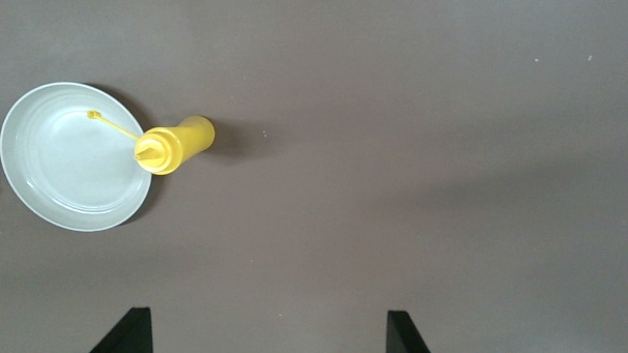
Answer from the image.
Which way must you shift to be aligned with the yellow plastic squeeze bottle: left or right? Left
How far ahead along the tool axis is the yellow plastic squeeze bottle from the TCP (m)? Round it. Roughly 0.24 m
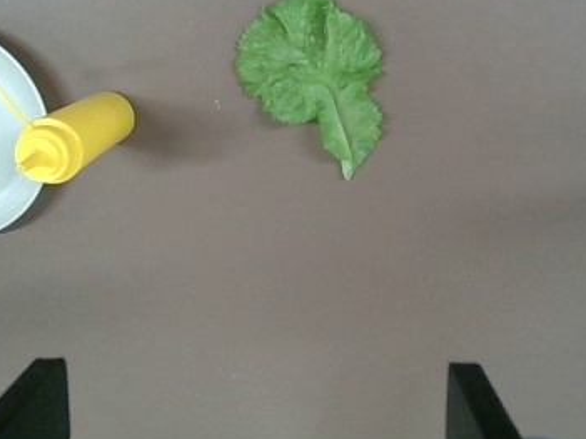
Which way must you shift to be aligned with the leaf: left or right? Right
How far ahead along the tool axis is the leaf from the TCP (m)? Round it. Roughly 0.41 m
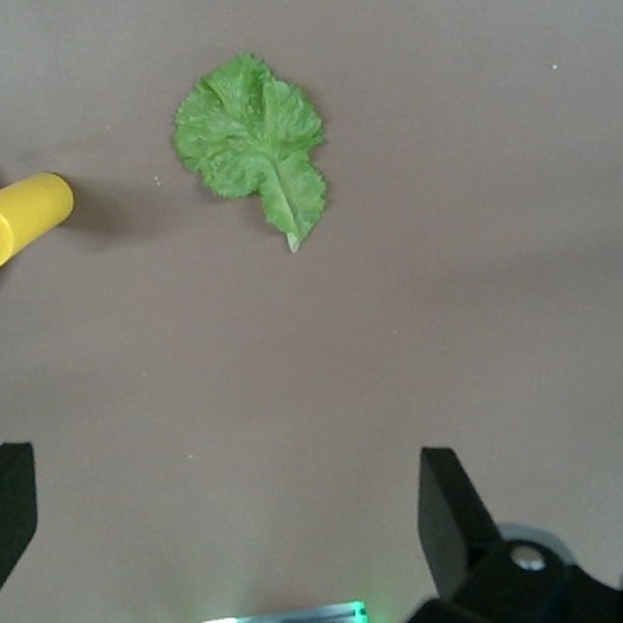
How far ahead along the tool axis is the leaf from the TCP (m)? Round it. Roughly 0.40 m
